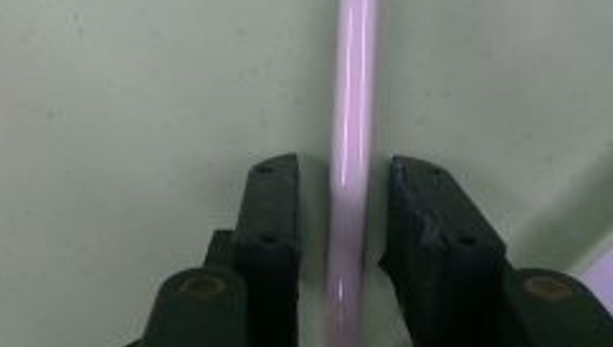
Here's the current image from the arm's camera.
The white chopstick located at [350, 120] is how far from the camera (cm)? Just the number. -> 9
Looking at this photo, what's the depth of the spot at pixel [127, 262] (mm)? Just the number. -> 111
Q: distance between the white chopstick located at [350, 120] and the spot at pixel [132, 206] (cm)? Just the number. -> 5
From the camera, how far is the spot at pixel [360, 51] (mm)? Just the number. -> 92
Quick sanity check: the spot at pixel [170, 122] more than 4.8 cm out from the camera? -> yes
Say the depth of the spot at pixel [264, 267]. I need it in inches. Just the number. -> 3
